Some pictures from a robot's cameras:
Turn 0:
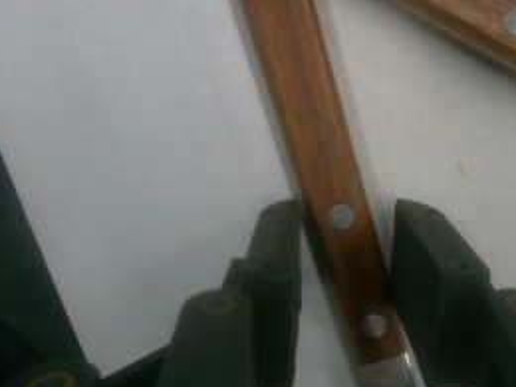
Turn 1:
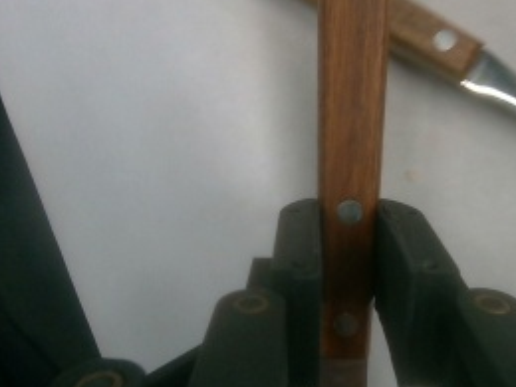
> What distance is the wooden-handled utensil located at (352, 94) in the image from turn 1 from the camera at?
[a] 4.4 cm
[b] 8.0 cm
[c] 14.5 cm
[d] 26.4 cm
b
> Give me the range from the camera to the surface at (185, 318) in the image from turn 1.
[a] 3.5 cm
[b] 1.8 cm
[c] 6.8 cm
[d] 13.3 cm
d
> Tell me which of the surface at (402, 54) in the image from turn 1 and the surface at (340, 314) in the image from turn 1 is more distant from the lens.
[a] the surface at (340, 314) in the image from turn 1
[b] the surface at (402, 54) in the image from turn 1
b
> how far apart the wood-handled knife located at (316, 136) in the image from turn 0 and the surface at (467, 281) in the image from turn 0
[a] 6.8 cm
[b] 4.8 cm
b
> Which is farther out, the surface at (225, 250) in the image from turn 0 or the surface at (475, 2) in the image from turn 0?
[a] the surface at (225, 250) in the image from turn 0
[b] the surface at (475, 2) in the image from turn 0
a
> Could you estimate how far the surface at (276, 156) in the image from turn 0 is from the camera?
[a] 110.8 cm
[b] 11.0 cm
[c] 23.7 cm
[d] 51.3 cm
b
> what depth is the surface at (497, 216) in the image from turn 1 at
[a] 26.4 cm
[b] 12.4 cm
b
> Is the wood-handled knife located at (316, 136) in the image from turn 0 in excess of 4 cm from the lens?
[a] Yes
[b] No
a
